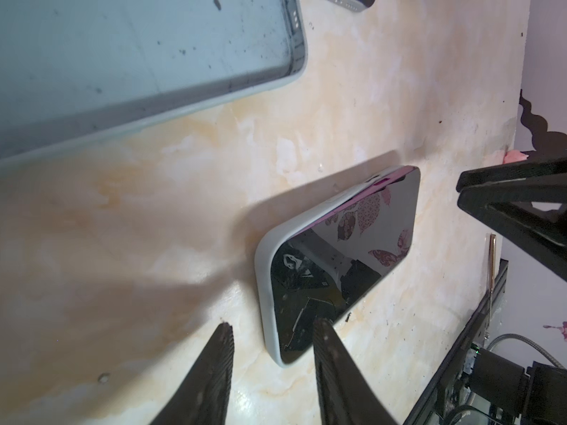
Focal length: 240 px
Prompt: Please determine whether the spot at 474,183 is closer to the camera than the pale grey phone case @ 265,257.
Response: No.

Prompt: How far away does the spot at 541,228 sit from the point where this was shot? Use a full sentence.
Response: The estimated depth of the spot at 541,228 from the camera is 156 mm.

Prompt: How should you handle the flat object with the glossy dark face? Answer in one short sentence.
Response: Grip it gently by its edges so the glossy face isn't scratched or cracked.

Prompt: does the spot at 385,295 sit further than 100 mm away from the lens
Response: Yes.

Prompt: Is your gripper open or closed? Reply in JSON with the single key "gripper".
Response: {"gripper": "open"}

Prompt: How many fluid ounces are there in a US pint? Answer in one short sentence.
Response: There are 16 US fluid ounces in a US pint.

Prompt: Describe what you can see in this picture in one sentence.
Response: A glossy dark rectangular object with a pale rim and pink butterfly-like patterns lies on a cream marbled surface near a grey-blue tray, with black gripper fingers at the bottom and another black gripper at the right.

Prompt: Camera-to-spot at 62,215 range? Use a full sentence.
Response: The scene depth at the spot at 62,215 is 68 mm.

